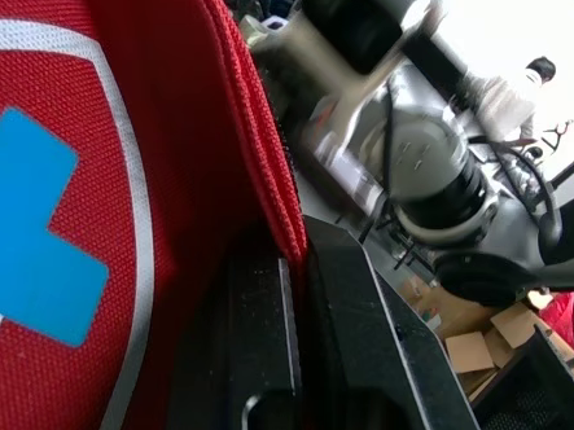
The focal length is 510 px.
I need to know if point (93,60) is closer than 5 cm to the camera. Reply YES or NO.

NO

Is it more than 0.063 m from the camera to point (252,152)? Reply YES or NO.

YES

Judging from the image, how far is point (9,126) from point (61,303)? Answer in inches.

1.1 in

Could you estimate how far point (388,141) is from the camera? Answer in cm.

It's roughly 27.5 cm from the lens.

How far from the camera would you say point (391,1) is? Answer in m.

0.158 m, roughly.

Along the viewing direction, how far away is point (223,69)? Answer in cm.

Estimated at 8.3 cm.

